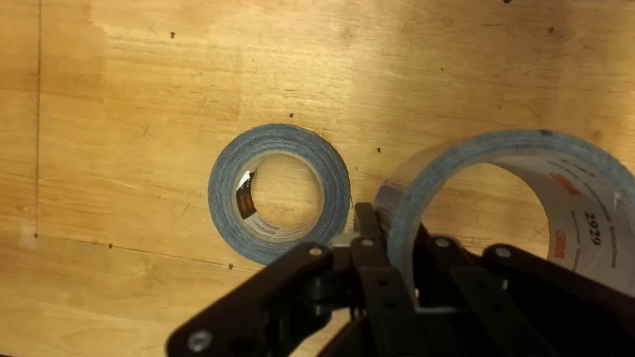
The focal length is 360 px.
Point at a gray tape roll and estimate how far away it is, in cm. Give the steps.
Pixel: (259, 239)
Edges: (210, 211), (346, 168)
Size in pixels = sqrt((346 - 210)^2 + (211 - 168)^2) = 143 px
Actual size: about 12.9 cm
Distance = focal length * actual size / size in pixels = 360 * 12.9 / 143 = 32.5 cm
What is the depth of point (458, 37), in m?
0.339
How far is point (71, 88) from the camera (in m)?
0.379
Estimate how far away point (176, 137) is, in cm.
37.4
